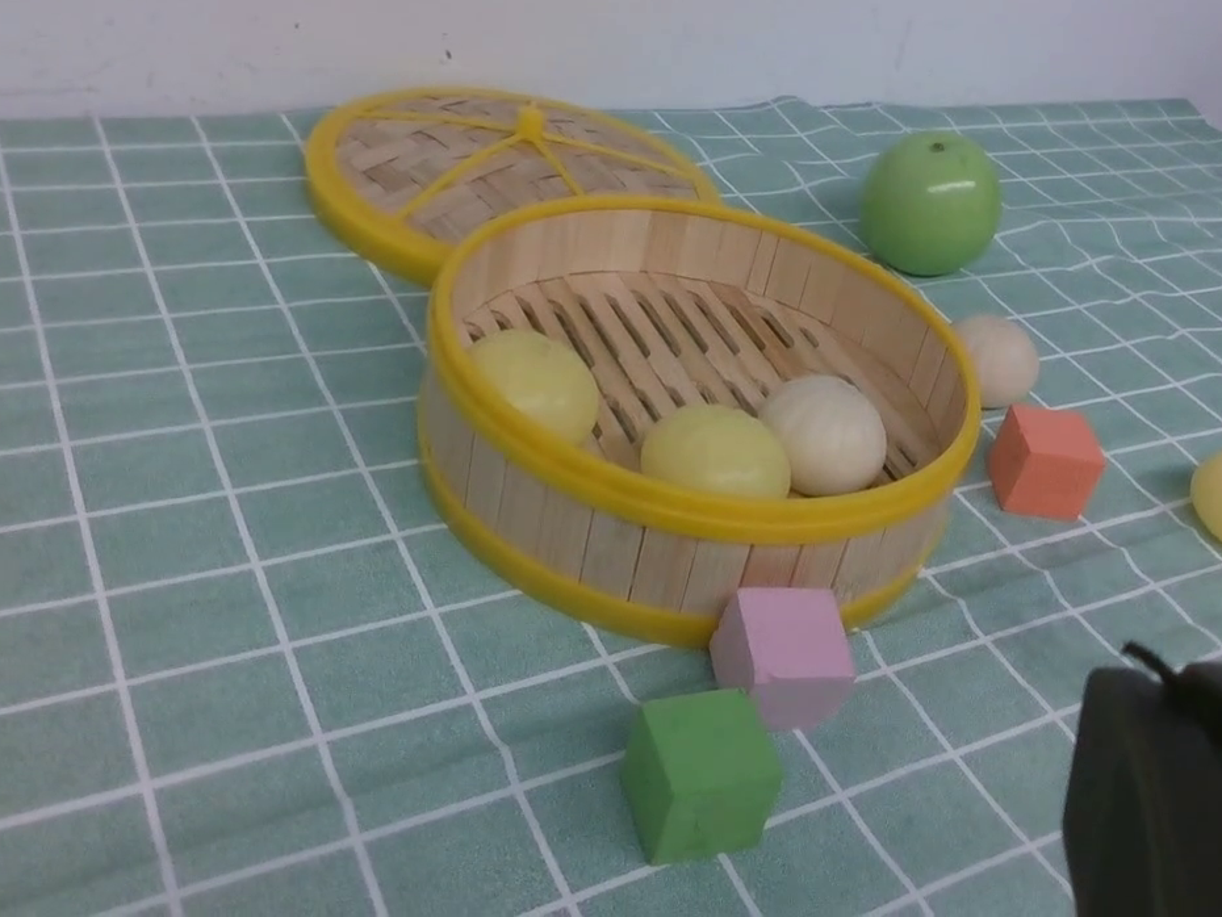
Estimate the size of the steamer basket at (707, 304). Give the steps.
True size ≈ 20.2 cm
Edges: (421, 391), (970, 457)
Size in the image = √((970 - 421)² + (457 - 391)²) = 553 px
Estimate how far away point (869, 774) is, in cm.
38.6
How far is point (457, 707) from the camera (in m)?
0.374
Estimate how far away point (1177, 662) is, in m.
0.460
